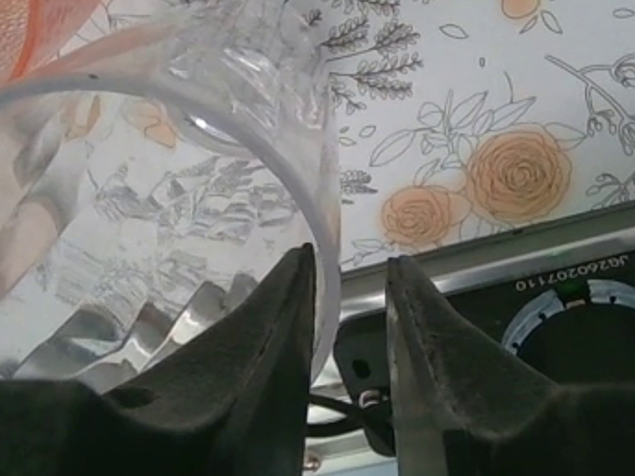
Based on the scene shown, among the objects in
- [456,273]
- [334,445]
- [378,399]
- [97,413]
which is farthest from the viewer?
[334,445]

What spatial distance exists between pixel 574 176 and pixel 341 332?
0.113m

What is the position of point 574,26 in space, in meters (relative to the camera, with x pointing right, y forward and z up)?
(0.088, 0.240, 0.072)

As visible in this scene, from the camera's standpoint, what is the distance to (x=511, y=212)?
0.910 ft

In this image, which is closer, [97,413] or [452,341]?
[97,413]

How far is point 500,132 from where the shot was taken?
0.262 m

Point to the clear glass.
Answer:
(115, 236)

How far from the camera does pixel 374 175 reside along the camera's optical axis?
0.275 m

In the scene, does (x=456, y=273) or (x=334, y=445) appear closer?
(x=456, y=273)

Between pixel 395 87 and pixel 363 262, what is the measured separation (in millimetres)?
74

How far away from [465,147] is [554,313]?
0.243 feet

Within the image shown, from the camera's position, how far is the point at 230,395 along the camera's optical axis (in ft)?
0.261

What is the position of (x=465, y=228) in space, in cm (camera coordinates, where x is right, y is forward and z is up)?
(5.8, 28.2, 0.4)

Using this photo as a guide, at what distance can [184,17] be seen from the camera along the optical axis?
0.242 metres

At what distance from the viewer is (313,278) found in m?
0.139

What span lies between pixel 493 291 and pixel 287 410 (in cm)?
18.8

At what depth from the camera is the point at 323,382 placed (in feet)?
1.061

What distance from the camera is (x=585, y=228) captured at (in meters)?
0.278
